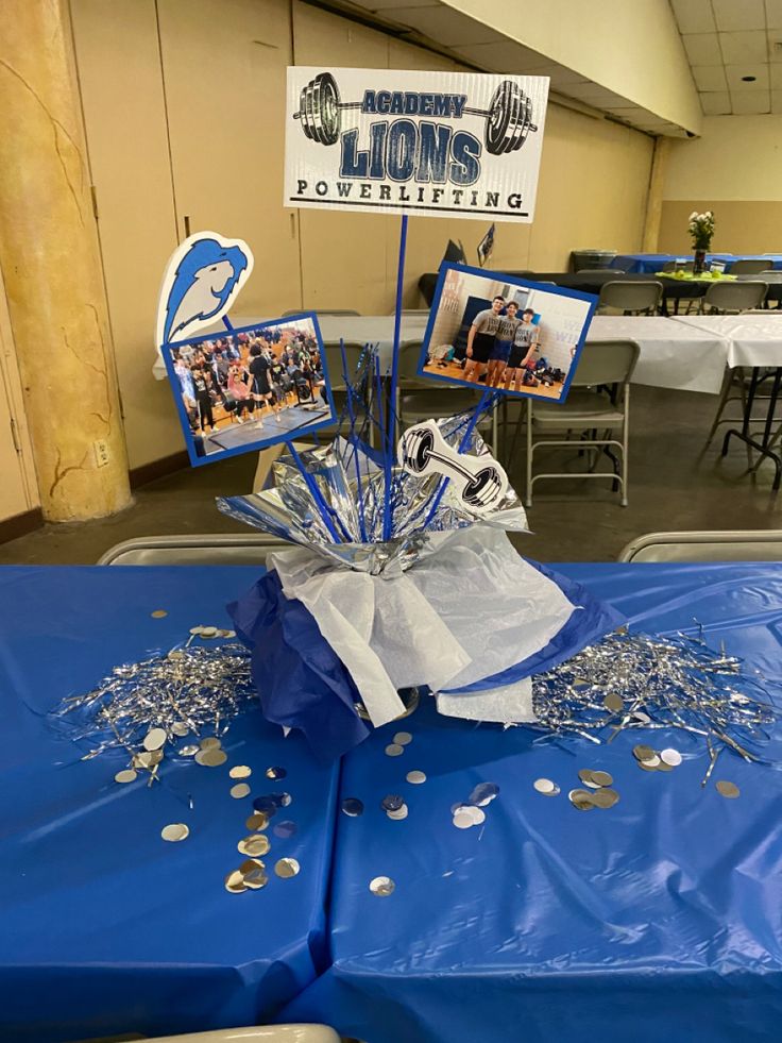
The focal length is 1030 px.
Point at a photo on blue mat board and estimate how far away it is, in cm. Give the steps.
Pixel: (504, 334)
Edge pixels: (429, 323), (582, 345)
Size in the image = sqrt((582 - 429)**2 + (345 - 323)**2) = 155 px
Physical size ~ 16.1 cm
Depth = focal length * physical size / size in the image = 1030 * 16.1 / 155 = 107.0 cm
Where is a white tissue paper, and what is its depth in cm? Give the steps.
Pixel: (434, 622)
Edge pixels: (285, 594), (555, 633)
Size in the image = sqrt((555 - 285)**2 + (633 - 594)**2) = 273 px
Physical size ~ 27.5 cm
Depth = focal length * physical size / size in the image = 1030 * 27.5 / 273 = 103.8 cm
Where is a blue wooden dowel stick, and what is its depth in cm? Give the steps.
Pixel: (392, 396)
Edge pixels: (386, 539), (405, 214)
Size in the image = sqrt((405 - 386)**2 + (539 - 214)**2) = 326 px
Physical size ~ 33.1 cm
Depth = focal length * physical size / size in the image = 1030 * 33.1 / 326 = 104.6 cm
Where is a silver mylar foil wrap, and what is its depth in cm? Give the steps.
Pixel: (366, 507)
Edge pixels: (217, 503), (523, 509)
Size in the image = sqrt((523 - 217)**2 + (509 - 503)**2) = 306 px
Physical size ~ 32.7 cm
Depth = focal length * physical size / size in the image = 1030 * 32.7 / 306 = 110.1 cm
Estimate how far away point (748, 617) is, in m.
1.28
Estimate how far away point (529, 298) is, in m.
1.07
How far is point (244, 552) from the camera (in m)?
1.59
